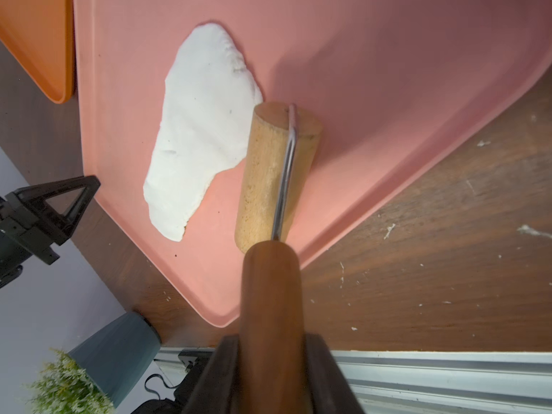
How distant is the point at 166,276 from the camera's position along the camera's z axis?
13.10 inches

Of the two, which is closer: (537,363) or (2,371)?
(537,363)

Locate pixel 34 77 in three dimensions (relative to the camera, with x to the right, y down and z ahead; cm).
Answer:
(-30.5, -15.2, 27.9)

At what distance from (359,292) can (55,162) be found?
0.50 meters

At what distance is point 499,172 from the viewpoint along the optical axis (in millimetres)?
130

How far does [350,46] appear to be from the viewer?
0.13 metres

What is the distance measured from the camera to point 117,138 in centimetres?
26.2

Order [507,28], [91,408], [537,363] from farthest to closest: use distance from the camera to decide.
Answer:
[91,408]
[537,363]
[507,28]

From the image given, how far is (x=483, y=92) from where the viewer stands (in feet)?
0.40

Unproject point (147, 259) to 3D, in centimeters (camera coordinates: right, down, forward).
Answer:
(-20.4, 7.7, 36.6)

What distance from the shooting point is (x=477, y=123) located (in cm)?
12.5

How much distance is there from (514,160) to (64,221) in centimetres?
41.8

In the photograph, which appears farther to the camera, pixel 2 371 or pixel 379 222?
pixel 2 371

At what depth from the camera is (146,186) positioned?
271mm

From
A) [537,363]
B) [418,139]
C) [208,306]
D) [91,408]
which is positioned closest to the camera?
[418,139]

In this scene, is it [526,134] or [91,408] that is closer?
[526,134]

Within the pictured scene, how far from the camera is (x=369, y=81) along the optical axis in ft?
0.45

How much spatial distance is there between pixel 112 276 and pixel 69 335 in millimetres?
248

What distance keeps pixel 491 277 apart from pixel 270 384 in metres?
0.16

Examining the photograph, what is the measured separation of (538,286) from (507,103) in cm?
9.8

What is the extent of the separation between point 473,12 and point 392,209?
3.70 inches

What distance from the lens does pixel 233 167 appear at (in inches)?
7.91

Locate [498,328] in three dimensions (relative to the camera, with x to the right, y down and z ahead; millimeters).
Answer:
(141, 73, 168)
